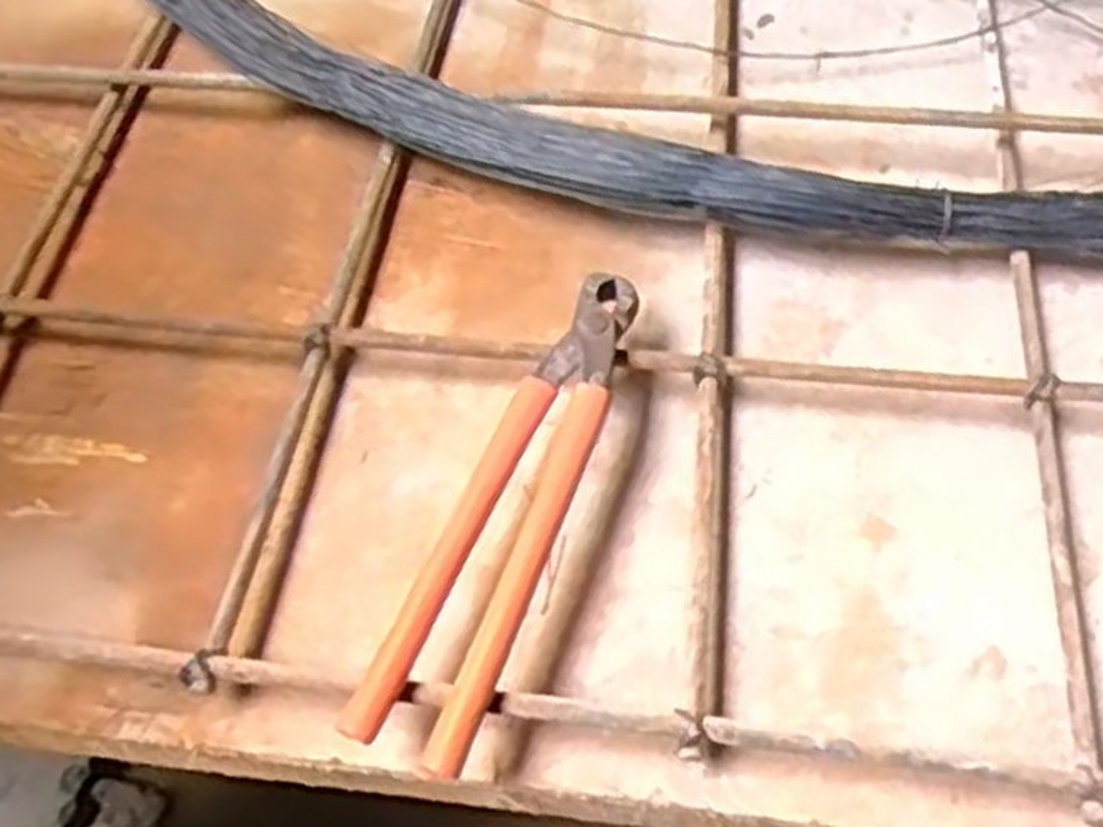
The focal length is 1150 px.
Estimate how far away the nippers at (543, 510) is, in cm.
49.6
